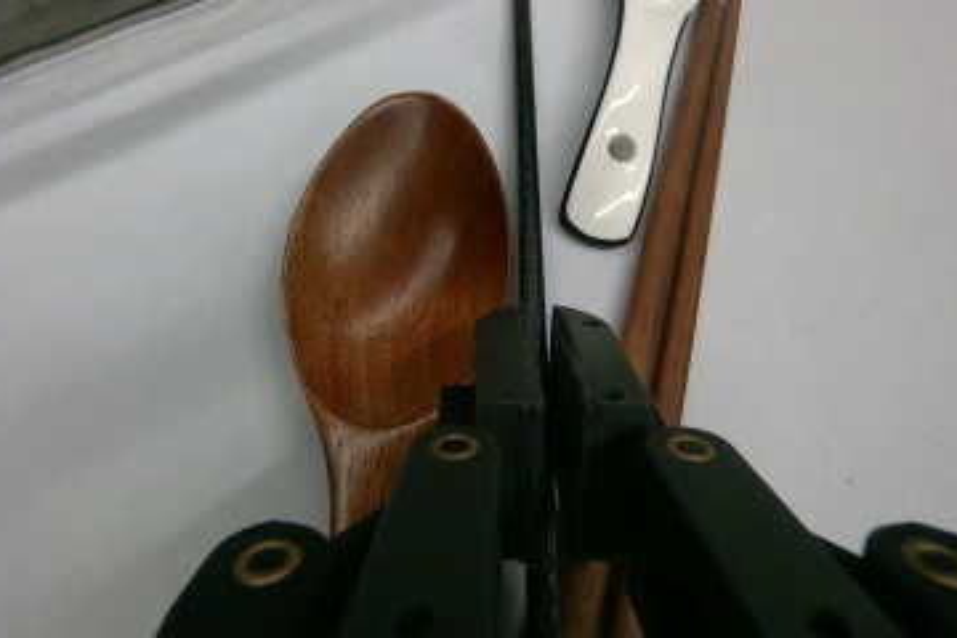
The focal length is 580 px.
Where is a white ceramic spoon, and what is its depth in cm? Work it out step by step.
Pixel: (620, 126)
Edge pixels: (598, 108), (657, 125)
Size in pixels = √((657 − 598)² + (125 − 108)²) = 61 px
Actual size ≈ 1.4 cm
Depth = focal length × actual size ÷ size in pixels = 580 × 1.4 ÷ 61 = 13.3 cm
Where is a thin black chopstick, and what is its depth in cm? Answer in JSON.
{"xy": [527, 174], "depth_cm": 12.7}
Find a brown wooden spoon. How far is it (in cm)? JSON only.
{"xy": [394, 259], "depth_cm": 10.9}
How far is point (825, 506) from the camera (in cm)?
11.1
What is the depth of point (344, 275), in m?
0.11
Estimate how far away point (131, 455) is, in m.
0.10
